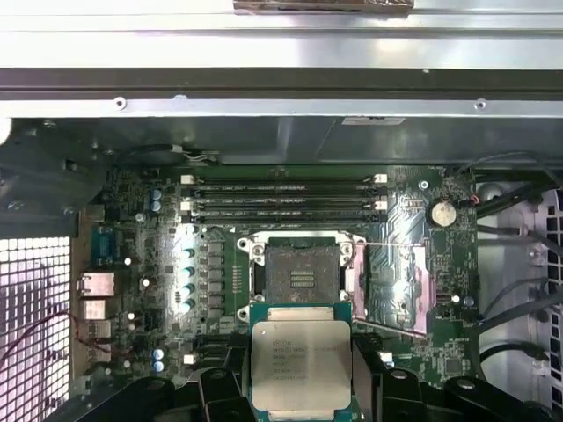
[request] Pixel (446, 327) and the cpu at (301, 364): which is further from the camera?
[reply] pixel (446, 327)
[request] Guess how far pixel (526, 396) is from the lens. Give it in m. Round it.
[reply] 0.29
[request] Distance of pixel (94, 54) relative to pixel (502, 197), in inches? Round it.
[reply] 15
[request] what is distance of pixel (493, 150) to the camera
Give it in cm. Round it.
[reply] 23
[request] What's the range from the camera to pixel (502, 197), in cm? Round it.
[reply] 29
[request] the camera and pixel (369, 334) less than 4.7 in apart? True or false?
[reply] False
